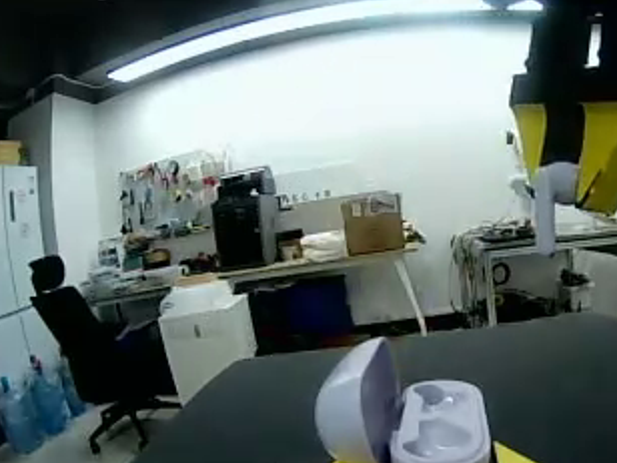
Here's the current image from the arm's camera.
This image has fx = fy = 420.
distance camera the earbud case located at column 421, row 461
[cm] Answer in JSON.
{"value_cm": 7.5}
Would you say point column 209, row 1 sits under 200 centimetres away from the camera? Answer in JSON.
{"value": false}
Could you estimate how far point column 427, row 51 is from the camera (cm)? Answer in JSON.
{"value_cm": 301.8}
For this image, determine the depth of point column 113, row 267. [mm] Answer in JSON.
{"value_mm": 3392}
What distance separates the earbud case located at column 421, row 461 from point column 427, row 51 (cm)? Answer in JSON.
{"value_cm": 339.2}
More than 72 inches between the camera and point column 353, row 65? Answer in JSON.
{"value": true}
